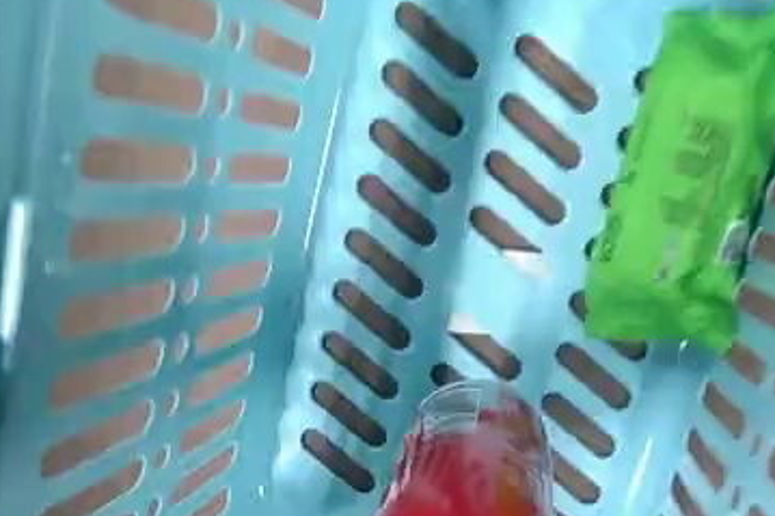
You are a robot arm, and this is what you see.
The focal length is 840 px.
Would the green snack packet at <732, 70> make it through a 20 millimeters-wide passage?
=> No.
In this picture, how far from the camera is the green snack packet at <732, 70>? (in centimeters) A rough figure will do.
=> 27 centimeters.
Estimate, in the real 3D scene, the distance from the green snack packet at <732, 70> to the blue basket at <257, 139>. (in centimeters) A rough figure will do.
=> 16 centimeters.
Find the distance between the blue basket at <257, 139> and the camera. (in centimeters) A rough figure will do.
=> 27 centimeters.
